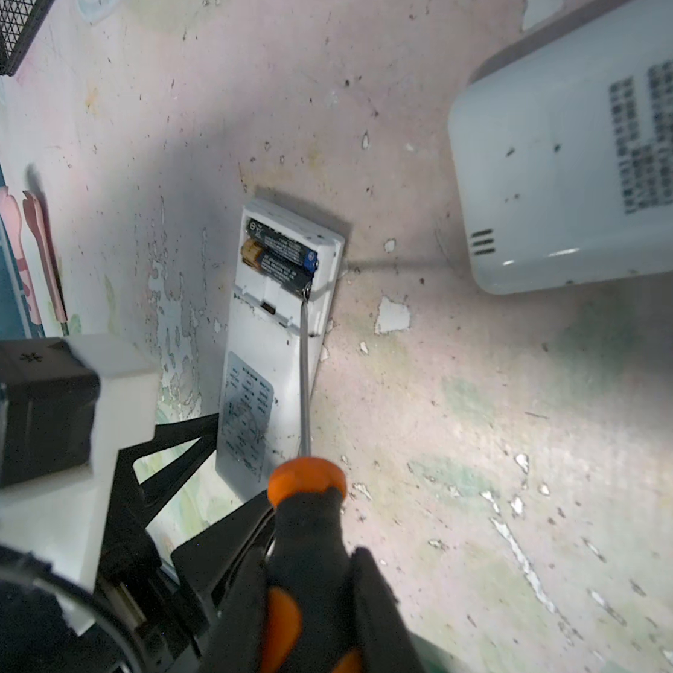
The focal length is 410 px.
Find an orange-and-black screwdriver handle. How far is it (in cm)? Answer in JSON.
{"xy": [308, 637], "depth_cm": 6.4}
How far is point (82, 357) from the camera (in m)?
0.127
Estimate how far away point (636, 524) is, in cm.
11.7
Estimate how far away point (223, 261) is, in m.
0.222
